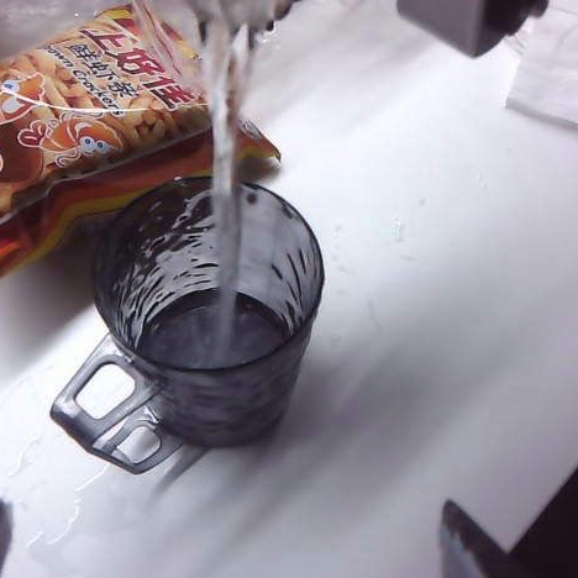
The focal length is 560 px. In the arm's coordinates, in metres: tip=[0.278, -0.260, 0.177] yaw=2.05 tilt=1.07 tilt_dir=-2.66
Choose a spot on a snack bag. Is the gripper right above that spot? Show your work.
Snack bag: pixel (53, 137)
Spot straight below the gripper: below the image
Gap right in the image ~ -0.089 m
Gap up in the image ~ 0.173 m
Image right, in the arm's axes = (cos(yaw), sin(yaw)) = (cos(2.05), sin(2.05)) = (-0.461, 0.887)
Image up, in the arm's axes = (-sin(yaw), cos(yaw)) = (-0.887, -0.461)
Move = gap right * image right + gap up * image up = -0.089 * (-0.461, 0.887) + 0.173 * (-0.887, -0.461) = (-0.112, -0.159) m
Goal = tip + move = (0.278, -0.260) + (-0.112, -0.159) = (0.166, -0.419) m
Distance to move = sqrt((-0.112)**2 + (-0.159)**2) = 0.194 m
Lined up (within 0.02 m)? 0.194 >= 0.02, so no
